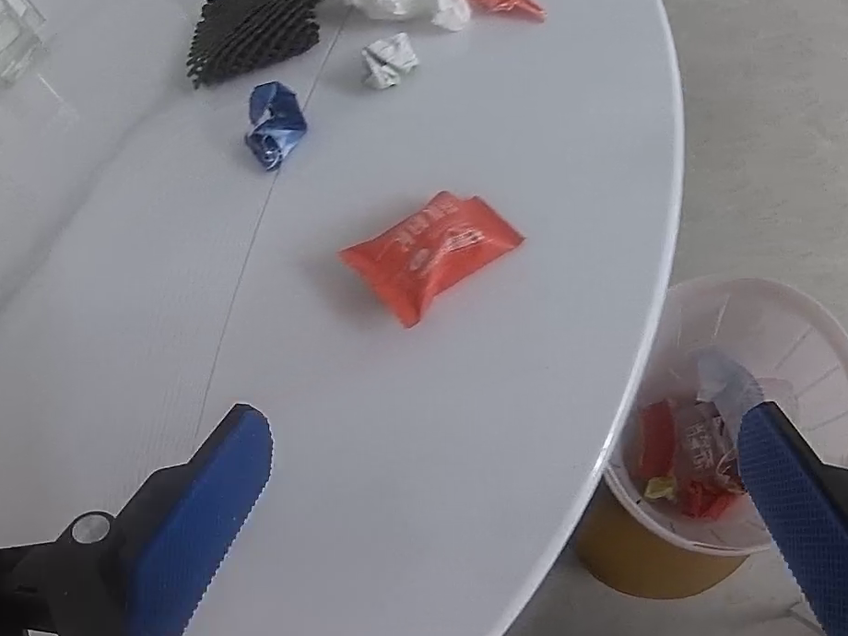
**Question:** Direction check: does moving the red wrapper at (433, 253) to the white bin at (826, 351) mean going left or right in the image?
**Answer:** right

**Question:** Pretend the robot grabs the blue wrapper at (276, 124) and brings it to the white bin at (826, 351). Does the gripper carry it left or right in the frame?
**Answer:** right

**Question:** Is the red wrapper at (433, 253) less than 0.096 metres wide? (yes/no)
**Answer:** yes

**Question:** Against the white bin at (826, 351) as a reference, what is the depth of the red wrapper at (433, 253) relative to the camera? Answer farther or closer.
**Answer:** closer

